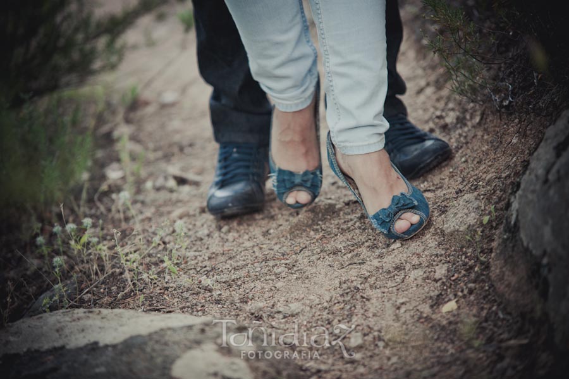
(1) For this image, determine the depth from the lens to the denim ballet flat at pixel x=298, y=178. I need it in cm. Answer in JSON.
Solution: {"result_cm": 99.1}
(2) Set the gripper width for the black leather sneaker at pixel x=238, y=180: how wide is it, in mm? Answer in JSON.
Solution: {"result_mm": 90}
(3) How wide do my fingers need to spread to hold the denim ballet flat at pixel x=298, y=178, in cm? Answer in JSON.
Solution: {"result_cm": 8.7}
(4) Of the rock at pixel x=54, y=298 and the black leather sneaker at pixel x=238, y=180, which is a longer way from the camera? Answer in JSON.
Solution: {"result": "black leather sneaker"}
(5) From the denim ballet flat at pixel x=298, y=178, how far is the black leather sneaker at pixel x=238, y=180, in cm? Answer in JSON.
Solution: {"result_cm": 13.3}
